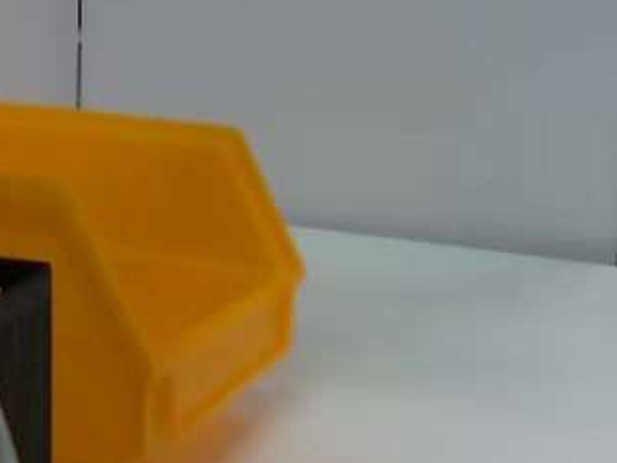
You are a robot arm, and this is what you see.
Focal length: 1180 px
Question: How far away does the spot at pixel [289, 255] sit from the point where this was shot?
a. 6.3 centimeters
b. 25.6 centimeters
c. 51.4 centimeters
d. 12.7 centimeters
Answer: c. 51.4 centimeters

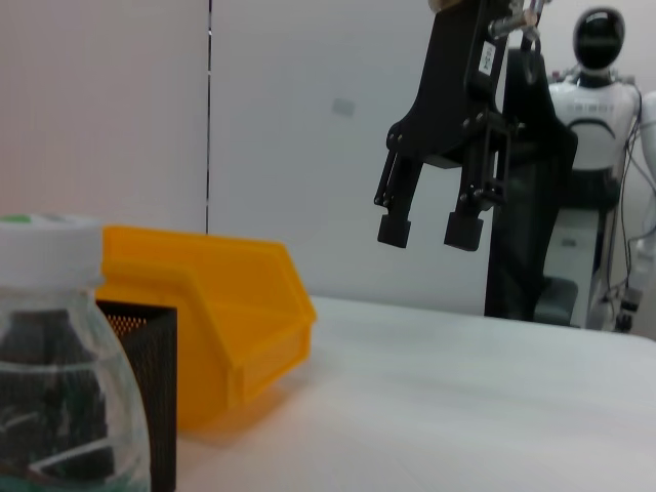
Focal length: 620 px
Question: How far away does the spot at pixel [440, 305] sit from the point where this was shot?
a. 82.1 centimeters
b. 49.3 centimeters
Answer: a. 82.1 centimeters

